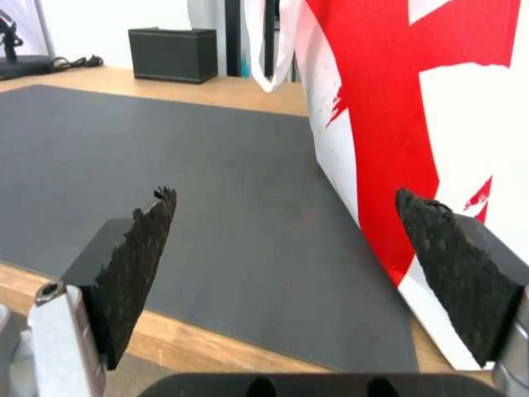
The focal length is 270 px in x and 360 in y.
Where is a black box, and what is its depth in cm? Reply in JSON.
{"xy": [175, 55], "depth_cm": 70.0}
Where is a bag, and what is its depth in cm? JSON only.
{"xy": [416, 84], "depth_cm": 15.6}
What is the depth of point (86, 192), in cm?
31.8
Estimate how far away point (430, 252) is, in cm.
10.4
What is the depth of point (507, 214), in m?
0.137
